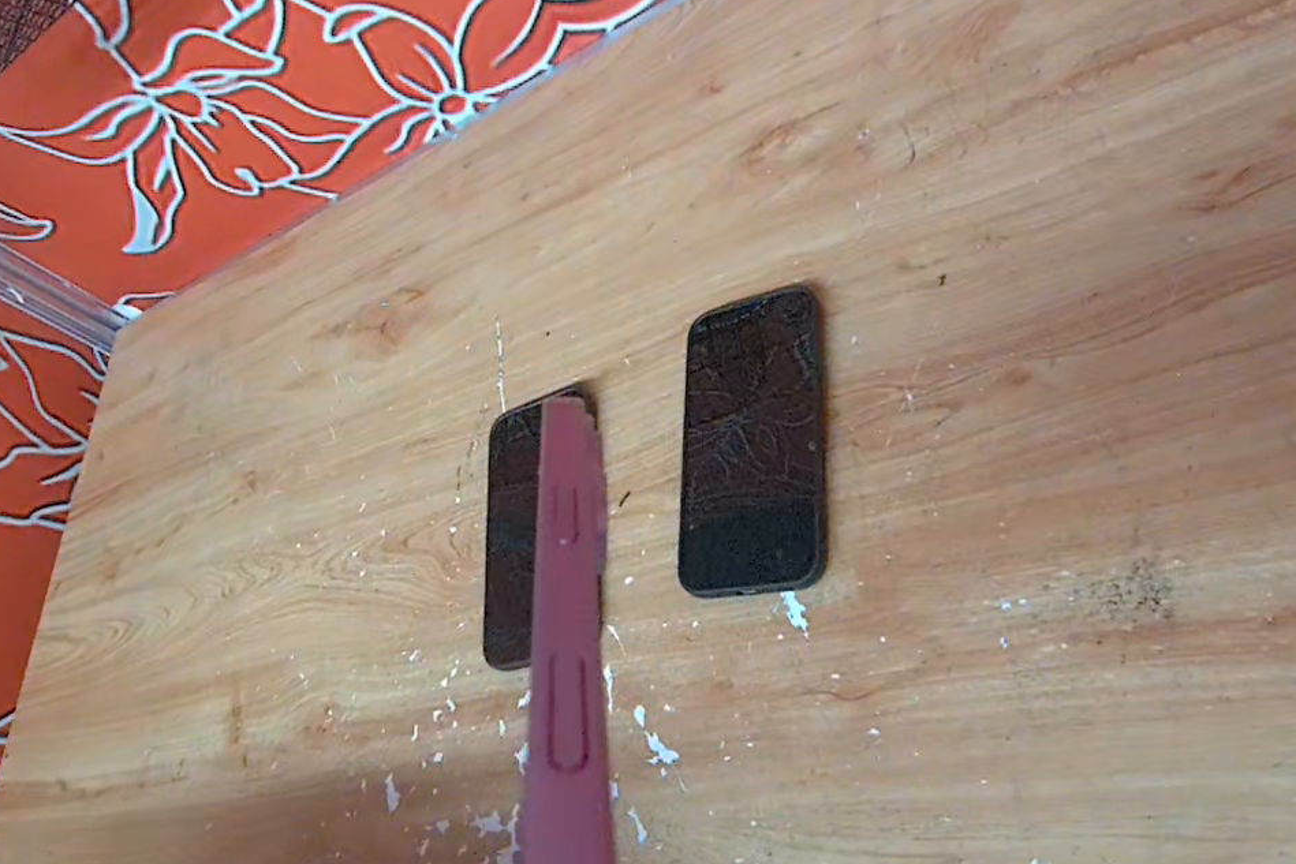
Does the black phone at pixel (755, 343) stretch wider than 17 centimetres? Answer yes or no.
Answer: no
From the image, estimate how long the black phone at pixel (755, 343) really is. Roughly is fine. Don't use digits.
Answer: fifteen centimetres
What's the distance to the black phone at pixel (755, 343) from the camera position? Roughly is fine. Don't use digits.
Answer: forty-eight centimetres
